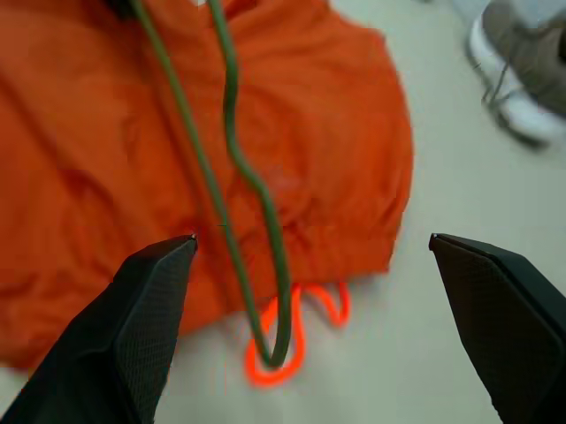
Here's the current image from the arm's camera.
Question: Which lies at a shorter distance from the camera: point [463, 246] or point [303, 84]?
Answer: Closer: point [463, 246]

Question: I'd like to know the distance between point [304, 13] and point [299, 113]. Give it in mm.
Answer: Just about 142 millimetres.

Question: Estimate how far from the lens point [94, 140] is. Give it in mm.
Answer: About 193 millimetres from the camera.

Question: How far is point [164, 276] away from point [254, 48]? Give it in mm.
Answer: The distance is about 268 millimetres.

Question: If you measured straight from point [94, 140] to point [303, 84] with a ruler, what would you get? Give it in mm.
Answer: Around 174 millimetres, point to point.

